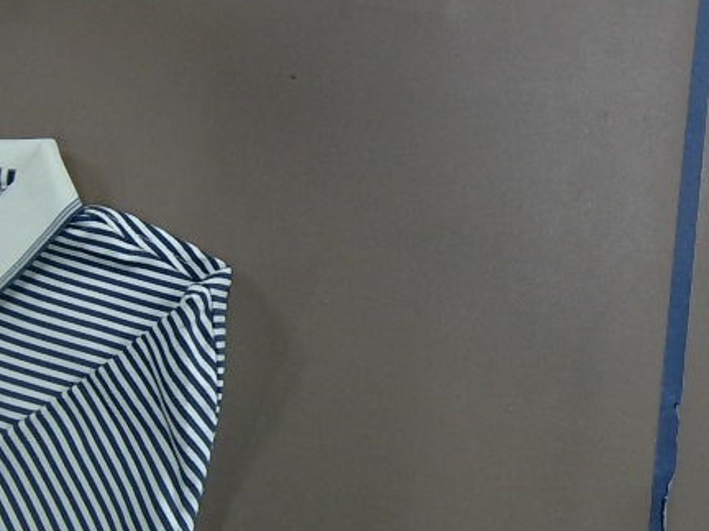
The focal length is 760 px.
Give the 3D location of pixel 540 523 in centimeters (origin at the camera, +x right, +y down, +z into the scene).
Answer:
(8.6, 12.0, 34.1)

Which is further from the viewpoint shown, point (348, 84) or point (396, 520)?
point (348, 84)

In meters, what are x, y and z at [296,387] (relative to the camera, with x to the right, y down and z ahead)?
(-0.029, 0.060, 0.375)

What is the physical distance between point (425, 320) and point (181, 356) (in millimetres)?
118

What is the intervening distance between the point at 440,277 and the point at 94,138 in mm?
201

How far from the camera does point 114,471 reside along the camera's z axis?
1.218ft

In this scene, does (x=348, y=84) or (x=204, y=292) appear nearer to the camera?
(x=204, y=292)

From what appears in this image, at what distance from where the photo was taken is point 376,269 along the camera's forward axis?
38.6cm

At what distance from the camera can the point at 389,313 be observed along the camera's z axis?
37.9 cm

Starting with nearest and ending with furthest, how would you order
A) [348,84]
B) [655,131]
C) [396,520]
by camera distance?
[396,520], [655,131], [348,84]

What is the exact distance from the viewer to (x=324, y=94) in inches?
16.40

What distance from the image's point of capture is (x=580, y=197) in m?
0.384

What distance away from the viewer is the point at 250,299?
0.391m

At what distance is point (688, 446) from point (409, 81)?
9.26 inches

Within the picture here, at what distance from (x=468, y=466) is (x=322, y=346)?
0.303ft

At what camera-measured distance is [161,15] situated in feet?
1.445

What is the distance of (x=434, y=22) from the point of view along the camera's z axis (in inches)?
16.60

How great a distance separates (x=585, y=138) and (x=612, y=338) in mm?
107

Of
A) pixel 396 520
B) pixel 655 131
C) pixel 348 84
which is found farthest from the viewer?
pixel 348 84

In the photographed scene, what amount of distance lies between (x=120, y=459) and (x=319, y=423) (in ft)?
0.317

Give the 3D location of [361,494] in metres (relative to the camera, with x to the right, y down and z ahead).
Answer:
(0.003, 0.109, 0.355)

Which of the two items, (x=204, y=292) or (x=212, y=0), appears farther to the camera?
(x=212, y=0)

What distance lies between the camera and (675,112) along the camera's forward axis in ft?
1.284
